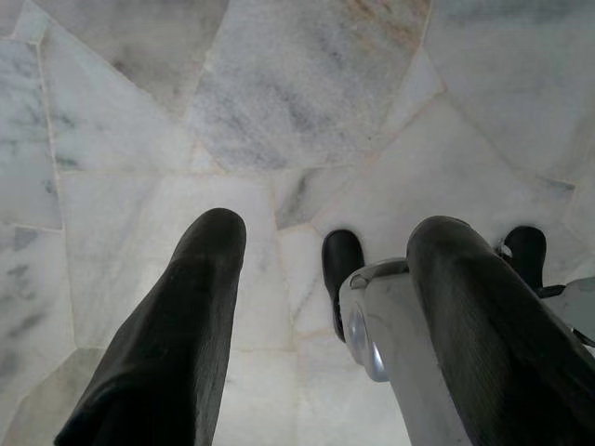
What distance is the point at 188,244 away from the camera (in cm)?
8.9

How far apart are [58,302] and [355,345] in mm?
575

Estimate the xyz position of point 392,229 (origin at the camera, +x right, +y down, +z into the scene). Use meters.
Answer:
(0.155, 0.011, 0.641)

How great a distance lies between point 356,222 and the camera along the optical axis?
2.106ft

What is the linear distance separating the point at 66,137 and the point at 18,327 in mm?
356

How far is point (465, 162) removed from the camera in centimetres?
63.0

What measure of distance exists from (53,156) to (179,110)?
0.238 m

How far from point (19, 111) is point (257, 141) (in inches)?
16.20

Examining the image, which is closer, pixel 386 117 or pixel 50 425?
pixel 386 117

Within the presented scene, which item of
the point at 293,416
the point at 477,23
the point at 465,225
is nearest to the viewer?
the point at 465,225

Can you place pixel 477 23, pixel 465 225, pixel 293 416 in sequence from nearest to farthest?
pixel 465 225 → pixel 477 23 → pixel 293 416

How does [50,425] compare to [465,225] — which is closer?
[465,225]

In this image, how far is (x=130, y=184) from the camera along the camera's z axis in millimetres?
654

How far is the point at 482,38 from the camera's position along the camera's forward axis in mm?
615

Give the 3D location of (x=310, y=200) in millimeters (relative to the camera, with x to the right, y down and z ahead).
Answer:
(17, -37, 643)

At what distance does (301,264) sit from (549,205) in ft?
1.404

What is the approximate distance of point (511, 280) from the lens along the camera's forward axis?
0.233ft

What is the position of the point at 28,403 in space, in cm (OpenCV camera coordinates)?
(-50.0, 33.3, 69.5)

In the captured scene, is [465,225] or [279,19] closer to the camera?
[465,225]

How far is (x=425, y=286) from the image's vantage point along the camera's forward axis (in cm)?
9.2

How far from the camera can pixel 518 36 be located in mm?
614

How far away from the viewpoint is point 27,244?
670 mm

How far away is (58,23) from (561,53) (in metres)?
0.828
